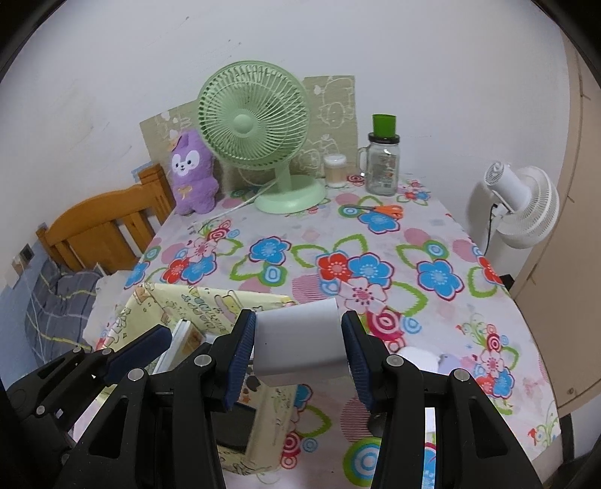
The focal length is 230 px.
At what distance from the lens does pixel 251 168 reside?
431mm

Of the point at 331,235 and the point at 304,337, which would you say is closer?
the point at 304,337

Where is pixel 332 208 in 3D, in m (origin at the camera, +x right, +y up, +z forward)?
(0.073, 0.104, 0.487)

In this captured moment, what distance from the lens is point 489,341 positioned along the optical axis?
21.4cm

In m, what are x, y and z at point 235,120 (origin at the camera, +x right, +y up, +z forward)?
(-0.104, 0.228, 0.326)

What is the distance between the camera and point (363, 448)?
16.5 centimetres

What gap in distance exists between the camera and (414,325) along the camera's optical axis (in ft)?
0.851

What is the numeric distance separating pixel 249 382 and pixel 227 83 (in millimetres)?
434

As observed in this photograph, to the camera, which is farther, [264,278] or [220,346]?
[264,278]

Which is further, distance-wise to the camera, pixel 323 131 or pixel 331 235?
pixel 323 131

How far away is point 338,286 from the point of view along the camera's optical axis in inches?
12.94

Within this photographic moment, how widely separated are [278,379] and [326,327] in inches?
1.39

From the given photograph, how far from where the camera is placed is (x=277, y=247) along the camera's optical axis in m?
0.410

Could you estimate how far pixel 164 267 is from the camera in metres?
0.416

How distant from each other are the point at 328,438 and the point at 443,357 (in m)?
0.158

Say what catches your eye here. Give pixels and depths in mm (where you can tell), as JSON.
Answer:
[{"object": "white fan", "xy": [526, 203]}, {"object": "white plug adapter", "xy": [300, 334], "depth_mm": 104}, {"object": "floral tablecloth", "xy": [431, 240], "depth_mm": 373}]

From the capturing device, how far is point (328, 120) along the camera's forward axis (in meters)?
0.520

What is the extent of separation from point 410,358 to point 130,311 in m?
0.324
